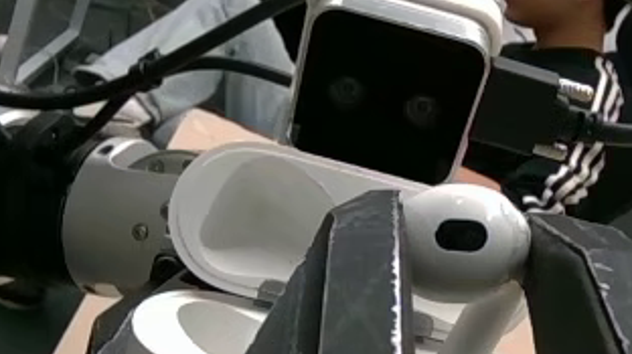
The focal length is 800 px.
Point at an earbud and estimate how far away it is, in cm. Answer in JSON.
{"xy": [466, 233], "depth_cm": 9.8}
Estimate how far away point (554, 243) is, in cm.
8.9
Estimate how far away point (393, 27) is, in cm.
17.7
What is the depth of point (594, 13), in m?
1.090
